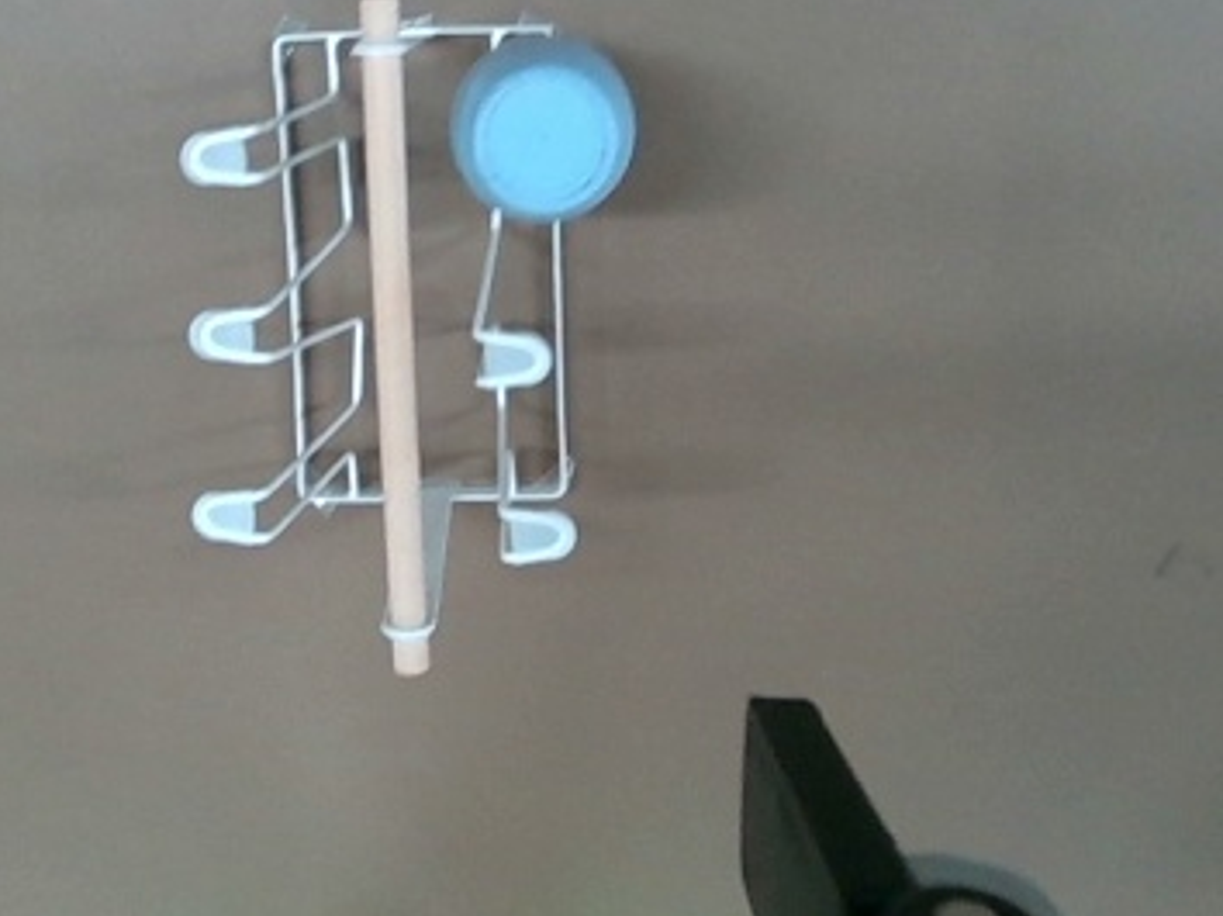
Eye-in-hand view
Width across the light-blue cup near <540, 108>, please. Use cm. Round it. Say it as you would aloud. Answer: Seven centimetres.
